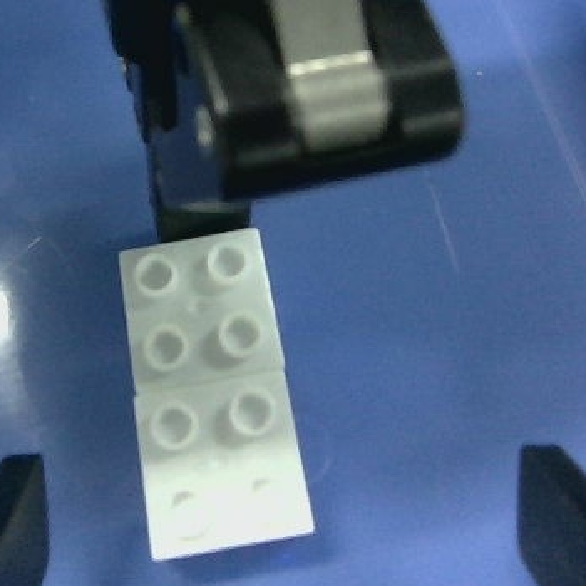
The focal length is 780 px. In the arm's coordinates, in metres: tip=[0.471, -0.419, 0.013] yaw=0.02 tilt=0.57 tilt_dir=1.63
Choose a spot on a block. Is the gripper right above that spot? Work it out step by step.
Block: at (218, 442)
Where the gripper would land: (276, 467)
Gap right in the image ≈ -0.012 m
Gap up in the image ≈ 0.004 m
Image right, in the arm's axes = (cos(yaw), sin(yaw)) = (cos(0.02), sin(0.02)) = (1.000, 0.020)
Image up, in the arm's axes = (-sin(yaw), cos(yaw)) = (-0.020, 1.000)
Move = gap right × image right + gap up × image up = -0.012 × (1.000, 0.020) + 0.004 × (-0.020, 1.000) = (-0.012, 0.004) m
New position = tip + move = (0.471, -0.419) + (-0.012, 0.004) = (0.459, -0.415) m
Distance to move = √((-0.012)² + 0.004²) = 0.013 m
Lined up (within 0.02 m)? 0.013 < 0.02, so yes
